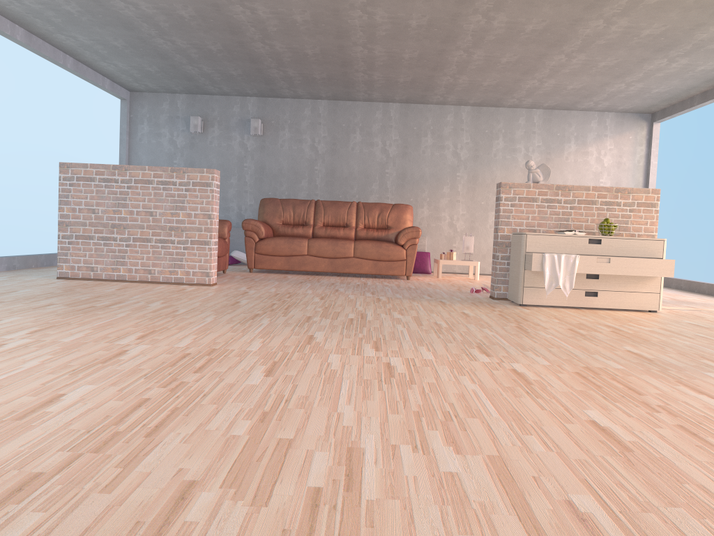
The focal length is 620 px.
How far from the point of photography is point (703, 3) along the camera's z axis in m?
4.86

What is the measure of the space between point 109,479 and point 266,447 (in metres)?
0.38

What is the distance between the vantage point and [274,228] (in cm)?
812

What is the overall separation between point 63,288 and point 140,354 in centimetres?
272

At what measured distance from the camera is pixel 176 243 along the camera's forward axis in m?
5.59

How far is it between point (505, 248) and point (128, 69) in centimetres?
533

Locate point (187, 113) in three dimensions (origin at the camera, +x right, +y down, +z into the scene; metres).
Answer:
(-2.51, -2.29, 9.16)

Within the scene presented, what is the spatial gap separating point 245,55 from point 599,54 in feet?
12.4

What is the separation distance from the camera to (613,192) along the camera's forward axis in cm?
550

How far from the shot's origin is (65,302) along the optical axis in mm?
4073

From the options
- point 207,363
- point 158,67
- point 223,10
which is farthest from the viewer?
point 158,67

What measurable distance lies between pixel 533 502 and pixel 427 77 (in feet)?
22.6

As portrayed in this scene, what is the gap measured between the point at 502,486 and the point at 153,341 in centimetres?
196

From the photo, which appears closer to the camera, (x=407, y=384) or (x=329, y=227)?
(x=407, y=384)

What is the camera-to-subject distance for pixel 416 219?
9.18 m

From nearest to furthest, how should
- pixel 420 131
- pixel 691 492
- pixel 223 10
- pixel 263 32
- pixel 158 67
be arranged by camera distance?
pixel 691 492, pixel 223 10, pixel 263 32, pixel 158 67, pixel 420 131

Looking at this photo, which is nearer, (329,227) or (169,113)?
(329,227)

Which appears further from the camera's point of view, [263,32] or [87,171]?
[263,32]

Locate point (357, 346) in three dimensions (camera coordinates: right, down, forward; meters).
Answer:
(0.00, 0.38, 2.98)

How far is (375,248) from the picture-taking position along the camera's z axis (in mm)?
7450

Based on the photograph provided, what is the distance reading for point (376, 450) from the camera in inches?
61.6

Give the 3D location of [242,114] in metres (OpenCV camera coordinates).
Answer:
(-1.70, -2.26, 9.14)

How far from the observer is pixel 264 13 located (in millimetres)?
5558
